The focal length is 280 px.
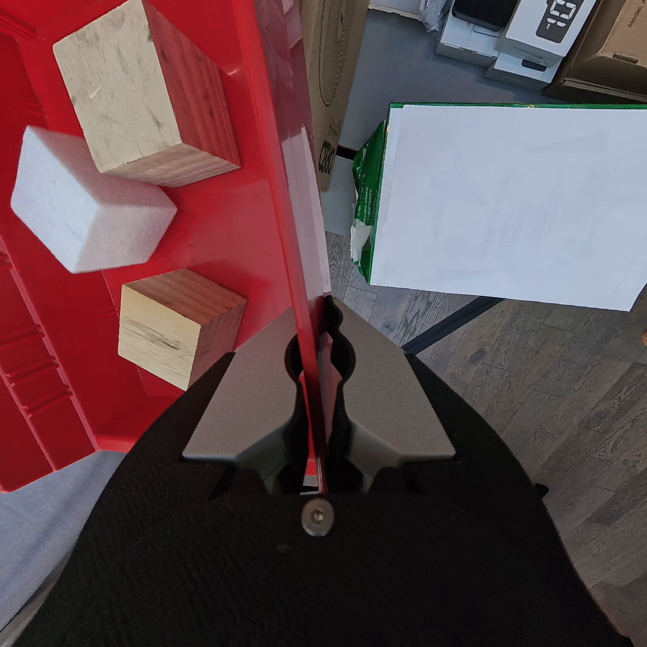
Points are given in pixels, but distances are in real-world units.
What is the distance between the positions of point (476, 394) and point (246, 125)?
181.5cm

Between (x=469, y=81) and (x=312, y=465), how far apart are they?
70.1 cm

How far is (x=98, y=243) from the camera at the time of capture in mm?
151

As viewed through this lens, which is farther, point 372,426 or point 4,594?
point 4,594

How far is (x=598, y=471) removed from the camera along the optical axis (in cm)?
172.4

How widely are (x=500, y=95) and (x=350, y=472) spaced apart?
28.01 inches

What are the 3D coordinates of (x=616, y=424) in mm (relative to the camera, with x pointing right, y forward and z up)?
(1638, 1571, -571)

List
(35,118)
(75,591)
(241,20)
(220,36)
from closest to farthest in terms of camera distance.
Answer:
(75,591)
(241,20)
(220,36)
(35,118)

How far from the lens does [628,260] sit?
45.2 centimetres

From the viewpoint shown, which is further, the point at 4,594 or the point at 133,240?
the point at 4,594

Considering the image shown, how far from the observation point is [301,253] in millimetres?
92

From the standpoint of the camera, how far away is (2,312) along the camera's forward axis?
0.170 metres

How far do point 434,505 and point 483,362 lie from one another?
1.724 m

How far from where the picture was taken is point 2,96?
0.541 ft

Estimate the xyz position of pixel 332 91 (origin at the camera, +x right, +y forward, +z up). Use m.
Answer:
(0.012, 0.410, 0.341)

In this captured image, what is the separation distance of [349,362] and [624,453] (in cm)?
245.4

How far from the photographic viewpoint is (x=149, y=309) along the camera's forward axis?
0.511ft

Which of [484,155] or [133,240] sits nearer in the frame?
[133,240]

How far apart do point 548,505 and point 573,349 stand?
1.227 meters

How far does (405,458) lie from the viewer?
64mm

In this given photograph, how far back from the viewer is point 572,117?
392 millimetres

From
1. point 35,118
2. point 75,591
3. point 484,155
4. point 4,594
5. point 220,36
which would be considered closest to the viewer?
point 75,591

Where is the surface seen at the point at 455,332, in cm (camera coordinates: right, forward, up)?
(70.1, 148.6, -5.0)
